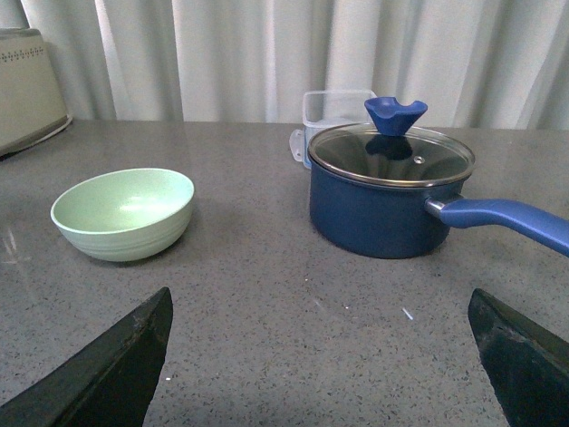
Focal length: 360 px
sensor-to-spot at pixel (189, 161) distance:
0.595 m.
front-most of the spot at pixel (97, 332), the spot at pixel (75, 82):
The spot at pixel (97, 332).
camera depth of the spot at pixel (429, 20):
0.651 m.
